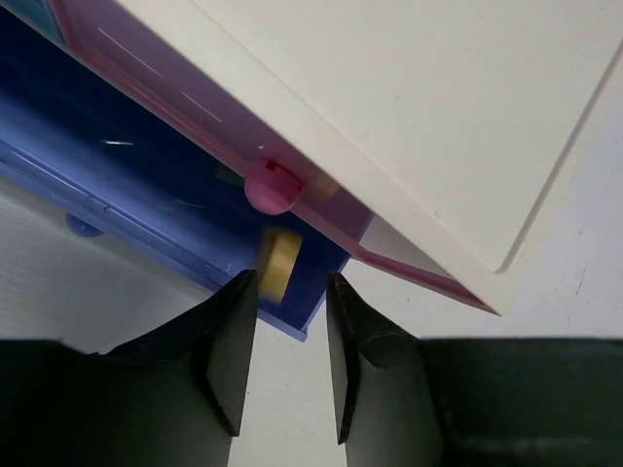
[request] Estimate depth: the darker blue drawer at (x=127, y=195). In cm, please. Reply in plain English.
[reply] In this image, the depth of the darker blue drawer at (x=127, y=195) is roughly 21.6 cm.
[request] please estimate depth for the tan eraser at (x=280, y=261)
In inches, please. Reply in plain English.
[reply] Along the camera's viewing axis, the tan eraser at (x=280, y=261) is 6.0 in out.
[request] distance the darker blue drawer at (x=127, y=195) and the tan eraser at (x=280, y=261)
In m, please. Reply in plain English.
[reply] The Euclidean distance from the darker blue drawer at (x=127, y=195) to the tan eraser at (x=280, y=261) measures 0.116 m.
